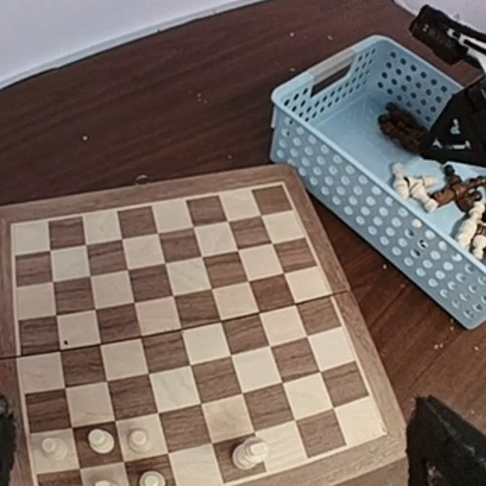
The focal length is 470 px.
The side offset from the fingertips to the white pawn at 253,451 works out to 26 mm to the right.
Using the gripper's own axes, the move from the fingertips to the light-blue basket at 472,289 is 217 mm to the right, 135 mm down and 218 mm forward.
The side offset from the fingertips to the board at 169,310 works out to 33 mm to the left.
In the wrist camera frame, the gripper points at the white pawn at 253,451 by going down.
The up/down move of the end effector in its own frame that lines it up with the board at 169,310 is 144 mm down.
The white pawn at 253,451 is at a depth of 262 mm.
